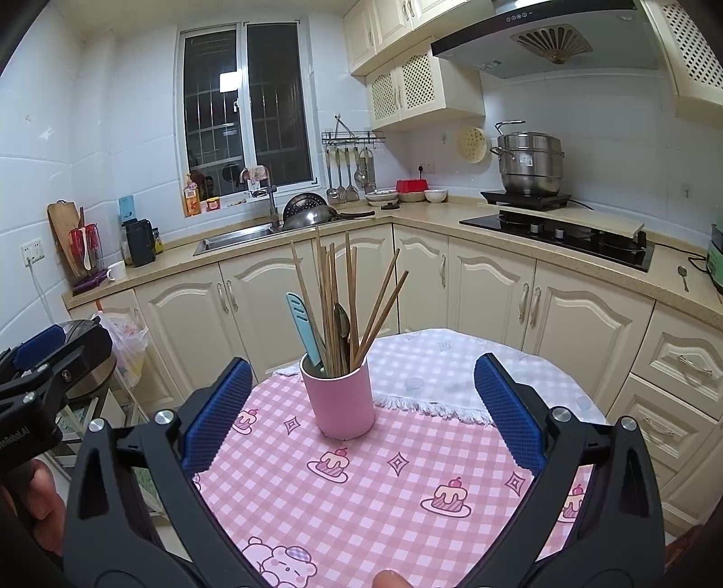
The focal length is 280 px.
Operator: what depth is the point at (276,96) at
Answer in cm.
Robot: approx. 151.6 centimetres
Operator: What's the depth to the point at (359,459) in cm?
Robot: approx. 29.2 centimetres
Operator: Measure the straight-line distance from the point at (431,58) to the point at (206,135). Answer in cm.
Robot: approx. 140.7 centimetres
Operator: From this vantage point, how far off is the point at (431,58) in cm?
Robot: approx. 107.2 centimetres
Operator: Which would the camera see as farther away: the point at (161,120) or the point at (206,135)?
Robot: the point at (206,135)
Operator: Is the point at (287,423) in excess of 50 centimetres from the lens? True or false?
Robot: false
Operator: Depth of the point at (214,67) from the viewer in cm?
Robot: approx. 125.0 centimetres
